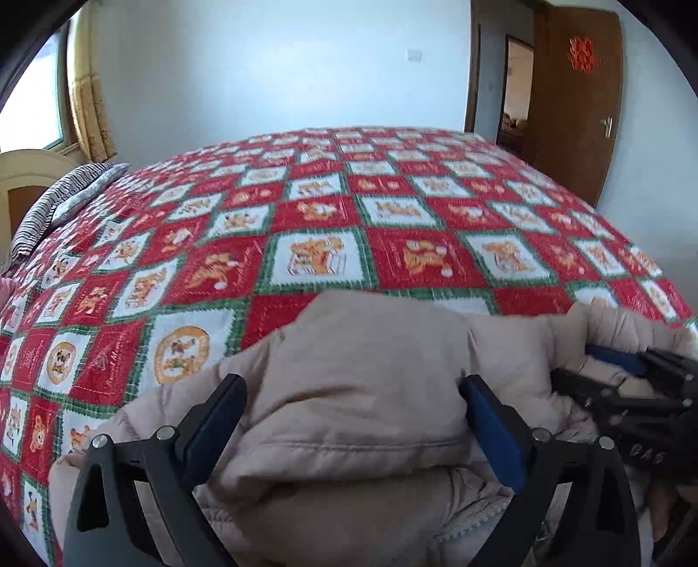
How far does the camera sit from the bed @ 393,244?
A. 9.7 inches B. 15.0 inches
A
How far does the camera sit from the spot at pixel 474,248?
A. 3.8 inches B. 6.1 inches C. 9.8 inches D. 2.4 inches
C
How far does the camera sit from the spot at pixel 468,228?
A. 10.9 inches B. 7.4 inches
A
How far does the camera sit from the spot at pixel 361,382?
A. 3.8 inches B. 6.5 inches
A
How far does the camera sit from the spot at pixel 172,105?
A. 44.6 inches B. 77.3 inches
A
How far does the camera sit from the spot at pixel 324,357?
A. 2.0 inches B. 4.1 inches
B
